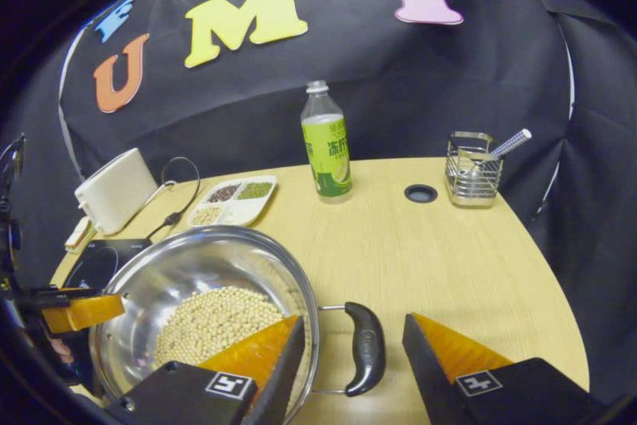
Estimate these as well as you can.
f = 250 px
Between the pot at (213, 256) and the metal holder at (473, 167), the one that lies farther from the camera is the metal holder.
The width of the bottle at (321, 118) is 5.7 cm.
